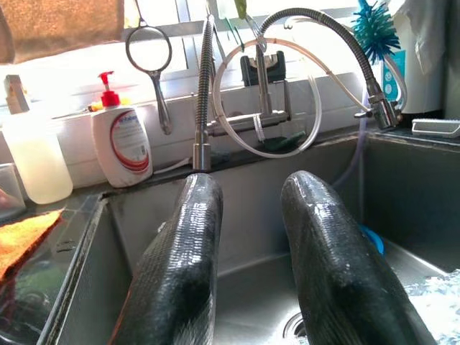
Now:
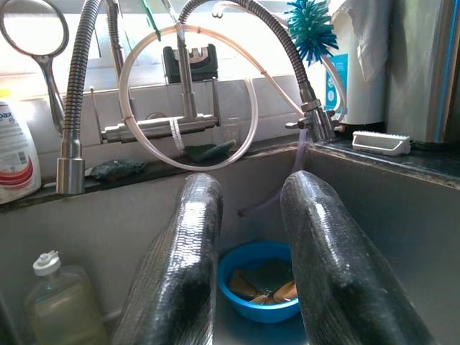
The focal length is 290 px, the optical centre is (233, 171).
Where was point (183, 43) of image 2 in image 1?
[261, 52]
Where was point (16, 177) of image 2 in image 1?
[140, 164]
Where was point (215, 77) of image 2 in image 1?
[285, 78]
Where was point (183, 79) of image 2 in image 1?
[261, 82]
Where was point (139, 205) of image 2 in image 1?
[228, 187]
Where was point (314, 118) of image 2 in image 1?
[380, 109]
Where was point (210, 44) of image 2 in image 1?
[279, 51]
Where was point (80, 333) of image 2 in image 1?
hidden
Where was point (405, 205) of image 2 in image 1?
out of view
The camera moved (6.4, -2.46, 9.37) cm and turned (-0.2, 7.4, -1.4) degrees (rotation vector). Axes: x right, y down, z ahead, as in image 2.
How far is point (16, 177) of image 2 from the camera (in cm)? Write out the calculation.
Match in image 1: (140, 164)
Lens distortion: small
With the camera's turn undone = (140, 164) rotated by (0.2, -7.4, 1.4) degrees = (97, 160)
Shift in x = 97 - 16 = 81 px
Pixels from centre = 97 - 233 = -136 px
Depth = (focal length * move right - pixels from centre * move ahead) / shift = (290 * 6.4 - (-136) * 9.37) / 81 = (1856 - (-1274.32)) / 81 = 3130.32 / 81 = 38.6 cm
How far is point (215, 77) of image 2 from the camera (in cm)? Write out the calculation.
Match in image 1: (285, 78)
Lens distortion: small
With the camera's turn undone = (285, 78) rotated by (0.2, -7.4, 1.4) degrees = (249, 79)
Shift in x = 249 - 215 = 34 px
Pixels from centre = 249 - 233 = 16 px
Depth = (focal length * move right - pixels from centre * move ahead) / shift = (290 * 6.4 - 16 * 9.37) / 34 = (1856 - 149.92) / 34 = 1706.08 / 34 = 50.2 cm
